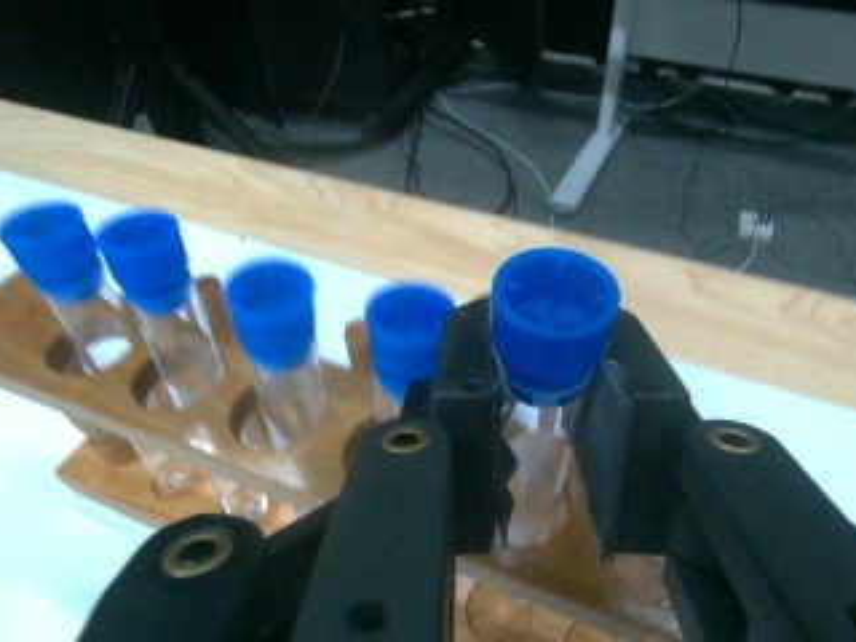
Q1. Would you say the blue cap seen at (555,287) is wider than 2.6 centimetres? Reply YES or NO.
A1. NO

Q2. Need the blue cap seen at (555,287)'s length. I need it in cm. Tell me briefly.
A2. About 2.1 centimetres.

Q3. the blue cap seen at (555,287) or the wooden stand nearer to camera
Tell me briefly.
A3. The blue cap is closest.

